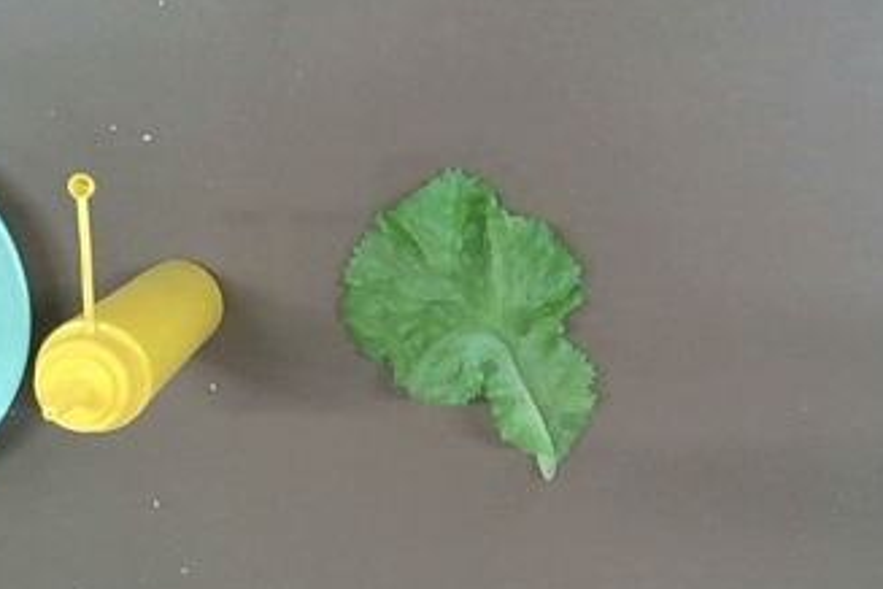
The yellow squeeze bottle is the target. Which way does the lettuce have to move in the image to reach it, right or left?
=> Left
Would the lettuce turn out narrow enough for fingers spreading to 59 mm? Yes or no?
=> No
